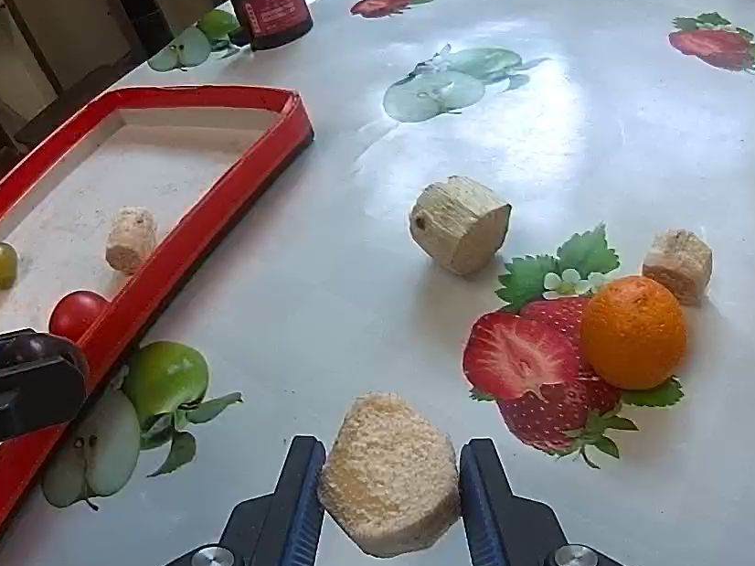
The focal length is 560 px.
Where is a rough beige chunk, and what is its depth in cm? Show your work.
Position in the image: (386, 481)
Opposite edges: (337, 436), (446, 528)
Size in the image = sqrt((446 - 337)^2 + (528 - 436)^2) = 143 px
Real size: about 2.8 cm
Depth = focal length * real size / size in the image = 560 * 2.8 / 143 = 11.0 cm
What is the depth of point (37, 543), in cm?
18.1
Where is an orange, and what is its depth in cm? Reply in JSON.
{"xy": [635, 336], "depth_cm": 15.3}
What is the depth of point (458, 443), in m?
0.173
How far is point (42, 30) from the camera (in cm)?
163.5
